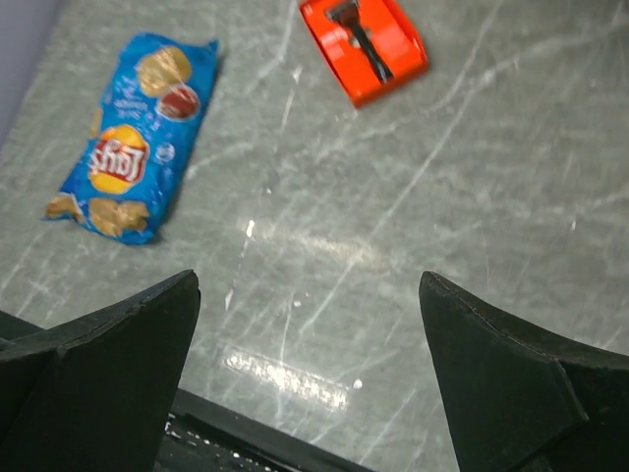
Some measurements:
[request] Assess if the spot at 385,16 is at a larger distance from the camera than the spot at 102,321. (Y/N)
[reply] Y.
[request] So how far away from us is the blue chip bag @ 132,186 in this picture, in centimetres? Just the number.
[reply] 50.4
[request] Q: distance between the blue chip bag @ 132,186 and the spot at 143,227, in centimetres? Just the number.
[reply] 5.9
